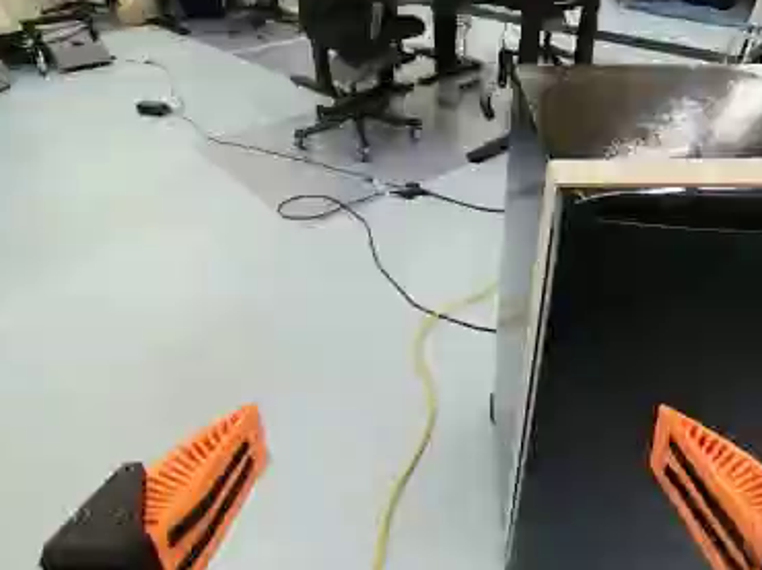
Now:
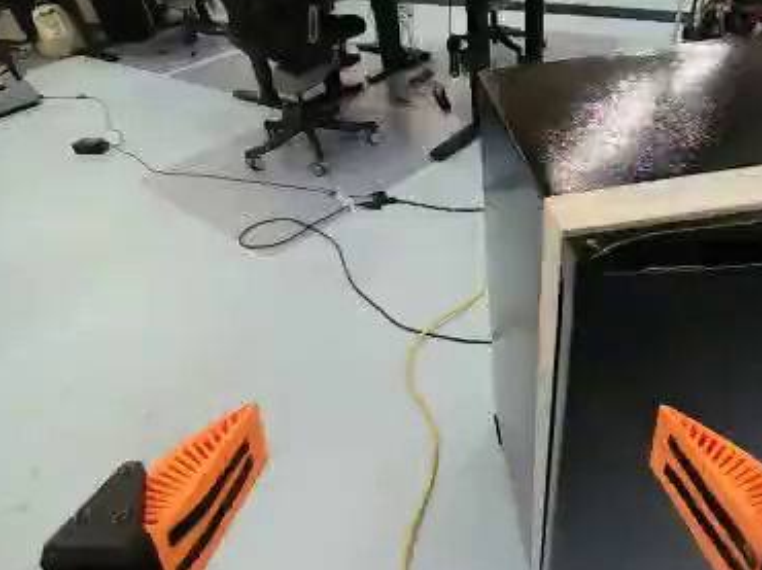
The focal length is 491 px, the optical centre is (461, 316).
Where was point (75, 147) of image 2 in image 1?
[138, 106]
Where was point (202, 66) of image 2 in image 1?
[265, 50]
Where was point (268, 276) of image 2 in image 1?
[300, 245]
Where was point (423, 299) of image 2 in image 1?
[440, 284]
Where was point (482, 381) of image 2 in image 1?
[484, 364]
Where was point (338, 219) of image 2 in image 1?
[372, 203]
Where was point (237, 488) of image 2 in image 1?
on the gripper
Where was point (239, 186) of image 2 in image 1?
[285, 161]
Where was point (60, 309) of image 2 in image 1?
[107, 248]
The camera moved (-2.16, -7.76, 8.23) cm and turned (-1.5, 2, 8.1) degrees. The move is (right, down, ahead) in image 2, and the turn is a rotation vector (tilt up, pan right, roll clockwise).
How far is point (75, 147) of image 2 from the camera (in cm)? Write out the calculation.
Match in image 1: (138, 106)
Lens distortion: too large to triangulate
Depth ~ 256.0 cm
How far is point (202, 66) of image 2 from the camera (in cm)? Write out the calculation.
Match in image 1: (265, 50)
Lens distortion: small
Corrected for the turn = (265, 50) rotated by (1.5, -2, -8.1) degrees = (204, 61)
Parallax in y = 61 - 66 = -5 px, too small to triangulate
Depth ~ 359.6 cm
